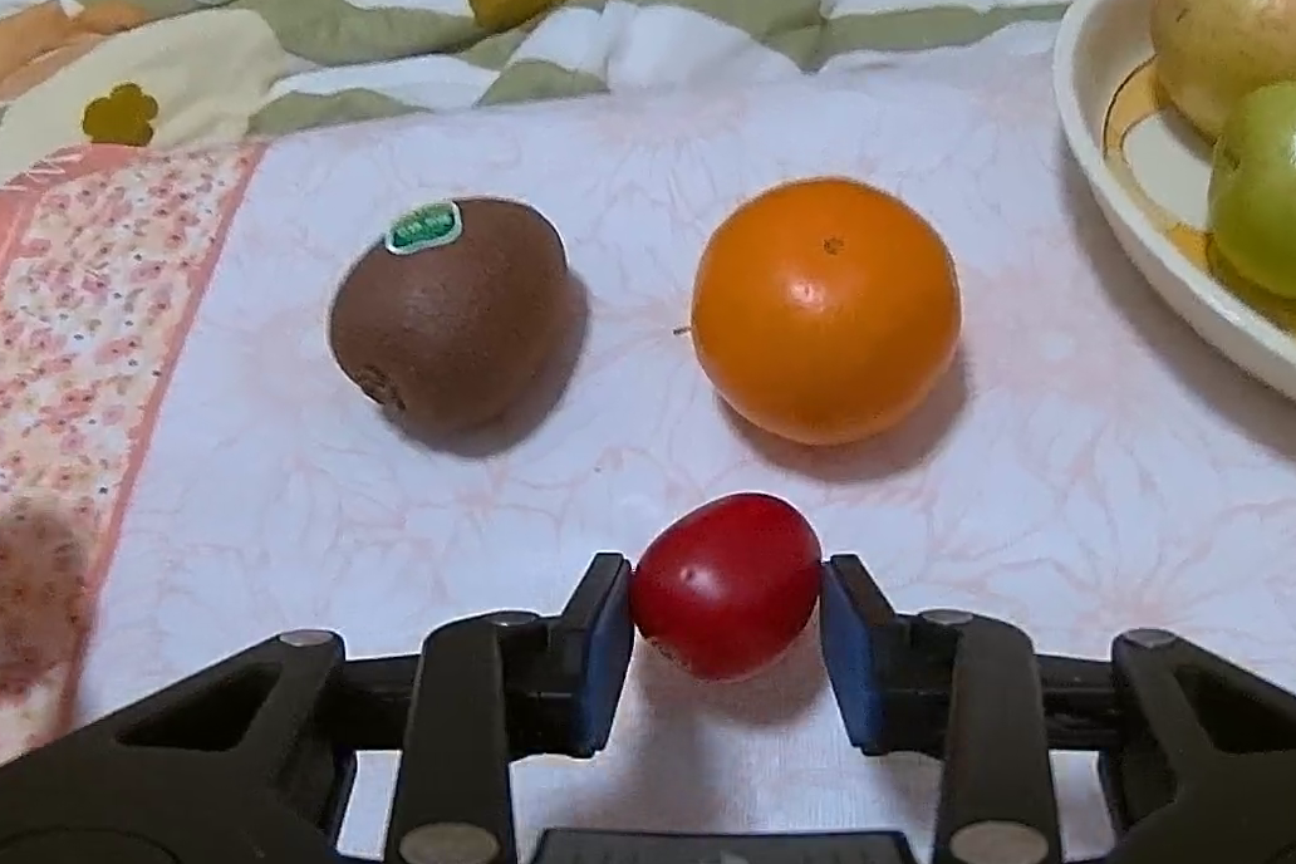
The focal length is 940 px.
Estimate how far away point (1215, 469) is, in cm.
19.9
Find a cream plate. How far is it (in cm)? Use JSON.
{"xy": [1108, 65], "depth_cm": 26.5}
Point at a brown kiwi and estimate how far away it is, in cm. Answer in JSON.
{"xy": [445, 322], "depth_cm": 20.2}
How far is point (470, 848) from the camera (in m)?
0.056
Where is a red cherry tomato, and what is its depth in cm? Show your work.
Location: (723, 588)
Edge pixels: (658, 647), (805, 520)
Span in pixels = sqrt((805 - 658)**2 + (647 - 520)**2) = 194 px
Actual span ~ 3.1 cm
Distance = focal length * actual span / span in pixels = 940 * 3.1 / 194 = 15.0 cm
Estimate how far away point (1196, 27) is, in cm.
22.6
